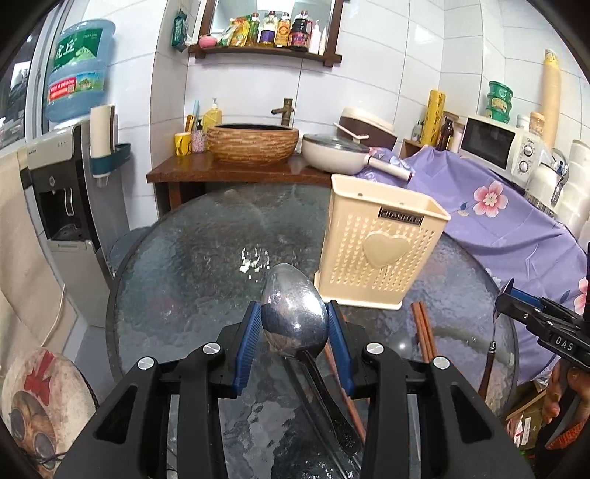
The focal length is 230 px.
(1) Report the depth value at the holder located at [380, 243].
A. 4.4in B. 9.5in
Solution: B
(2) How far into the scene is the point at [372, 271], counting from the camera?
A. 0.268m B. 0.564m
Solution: A
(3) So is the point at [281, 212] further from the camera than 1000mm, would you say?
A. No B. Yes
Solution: A
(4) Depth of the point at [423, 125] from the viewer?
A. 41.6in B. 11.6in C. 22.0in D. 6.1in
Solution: A
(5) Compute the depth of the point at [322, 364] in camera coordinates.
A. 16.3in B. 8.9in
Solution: B
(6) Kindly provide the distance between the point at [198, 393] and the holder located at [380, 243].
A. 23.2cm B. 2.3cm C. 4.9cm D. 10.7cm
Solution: A
